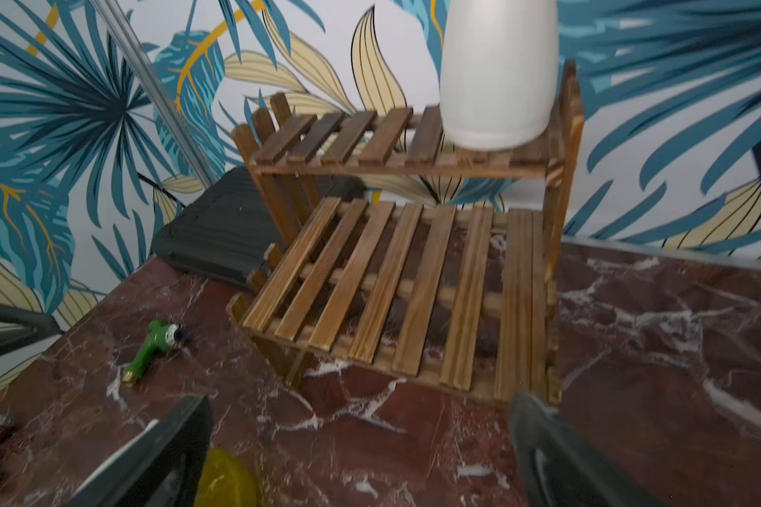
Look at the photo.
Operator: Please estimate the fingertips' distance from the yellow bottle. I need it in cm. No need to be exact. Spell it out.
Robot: thirty-seven centimetres
